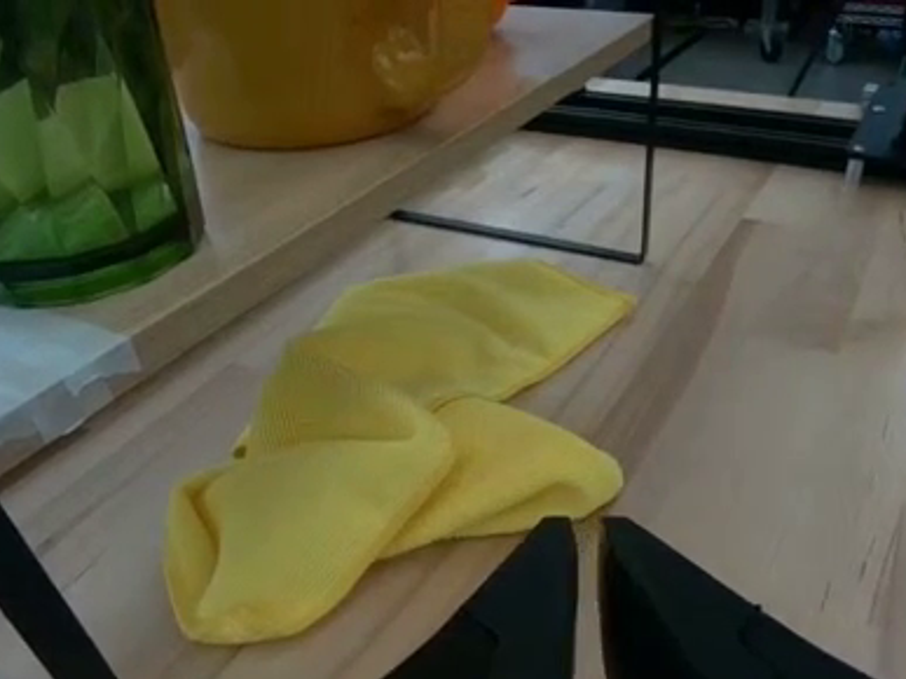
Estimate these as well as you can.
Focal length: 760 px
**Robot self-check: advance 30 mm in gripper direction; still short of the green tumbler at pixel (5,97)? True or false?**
true

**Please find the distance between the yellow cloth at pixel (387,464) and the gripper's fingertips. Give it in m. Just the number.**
0.191

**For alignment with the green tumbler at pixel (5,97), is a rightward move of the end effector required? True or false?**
false

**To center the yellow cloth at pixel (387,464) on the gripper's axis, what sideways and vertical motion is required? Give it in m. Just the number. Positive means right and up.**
(-0.065, -0.056)

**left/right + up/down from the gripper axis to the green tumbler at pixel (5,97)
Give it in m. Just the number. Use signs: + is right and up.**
(-0.122, 0.068)

